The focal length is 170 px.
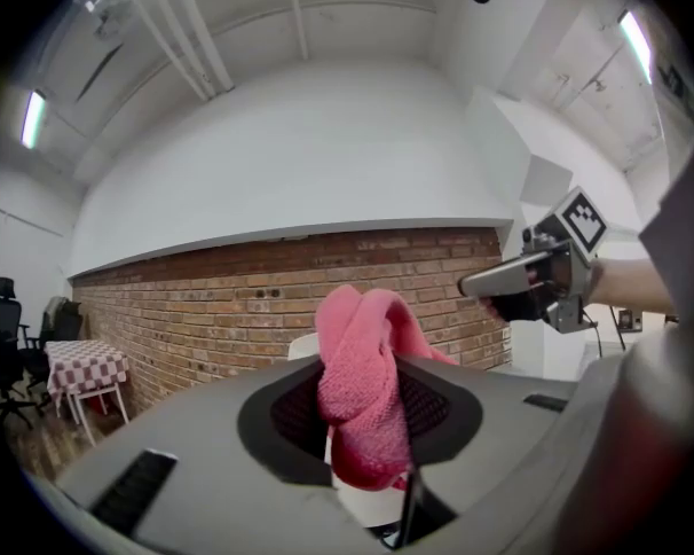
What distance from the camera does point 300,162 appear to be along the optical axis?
0.613 meters

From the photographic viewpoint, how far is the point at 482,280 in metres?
0.155

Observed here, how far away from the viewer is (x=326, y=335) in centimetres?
9.7

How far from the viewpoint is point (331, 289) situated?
68.5 centimetres

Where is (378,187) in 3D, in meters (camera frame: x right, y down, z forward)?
(0.117, -0.334, 0.588)

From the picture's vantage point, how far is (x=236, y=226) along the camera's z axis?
591mm

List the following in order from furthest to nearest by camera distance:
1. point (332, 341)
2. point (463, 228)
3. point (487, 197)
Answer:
1. point (463, 228)
2. point (487, 197)
3. point (332, 341)

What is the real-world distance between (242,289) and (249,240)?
0.220m

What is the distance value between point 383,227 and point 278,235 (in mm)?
413

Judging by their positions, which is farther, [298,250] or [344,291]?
[298,250]

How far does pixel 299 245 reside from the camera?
0.712 m

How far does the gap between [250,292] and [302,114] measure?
0.915 metres

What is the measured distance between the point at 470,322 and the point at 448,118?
105.5 cm

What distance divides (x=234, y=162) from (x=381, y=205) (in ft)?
2.361

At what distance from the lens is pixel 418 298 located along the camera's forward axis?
0.667 m

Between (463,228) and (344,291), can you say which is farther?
(463,228)

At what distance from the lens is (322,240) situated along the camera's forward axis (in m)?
0.711

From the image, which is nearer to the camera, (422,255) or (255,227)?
(255,227)

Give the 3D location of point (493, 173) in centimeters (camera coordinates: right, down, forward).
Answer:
(69.3, -48.4, 58.3)

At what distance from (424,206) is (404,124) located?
472 mm

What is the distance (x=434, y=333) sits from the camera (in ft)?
2.118

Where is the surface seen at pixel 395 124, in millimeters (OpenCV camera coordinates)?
(229, -721, 626)

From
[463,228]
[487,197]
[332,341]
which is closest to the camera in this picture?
[332,341]
